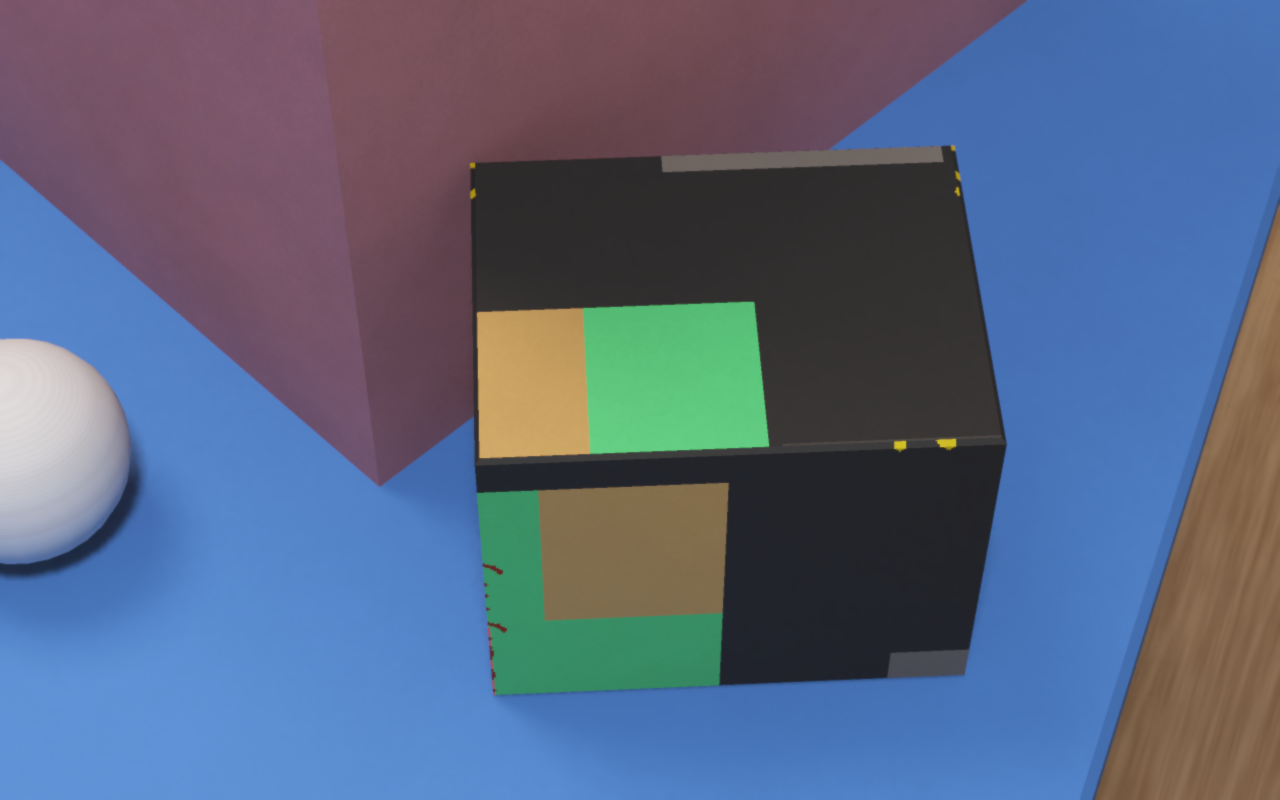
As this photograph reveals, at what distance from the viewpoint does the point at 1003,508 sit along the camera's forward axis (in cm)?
47.7

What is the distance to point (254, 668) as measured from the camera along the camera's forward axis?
0.456 metres

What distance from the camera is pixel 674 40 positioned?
465 mm

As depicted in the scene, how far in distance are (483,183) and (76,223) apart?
121mm

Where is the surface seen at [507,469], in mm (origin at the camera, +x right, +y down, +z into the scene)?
(-20, 11, 401)

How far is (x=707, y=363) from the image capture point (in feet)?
1.349

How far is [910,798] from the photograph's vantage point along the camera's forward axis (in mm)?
440

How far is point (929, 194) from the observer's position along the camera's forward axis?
43.4cm

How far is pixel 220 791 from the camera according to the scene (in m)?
0.440

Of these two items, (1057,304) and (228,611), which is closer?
(228,611)

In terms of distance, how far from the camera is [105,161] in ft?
1.601

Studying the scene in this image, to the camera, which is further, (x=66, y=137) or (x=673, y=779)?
(x=66, y=137)

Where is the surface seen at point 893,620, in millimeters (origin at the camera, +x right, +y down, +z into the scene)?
(43, 37, 439)

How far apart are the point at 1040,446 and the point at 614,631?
9.8cm

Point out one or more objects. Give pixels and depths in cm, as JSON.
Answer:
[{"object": "box", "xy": [730, 418], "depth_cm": 40.4}]

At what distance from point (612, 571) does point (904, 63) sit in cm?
16.0

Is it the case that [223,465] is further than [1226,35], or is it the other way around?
[1226,35]

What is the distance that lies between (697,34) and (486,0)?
0.064 metres
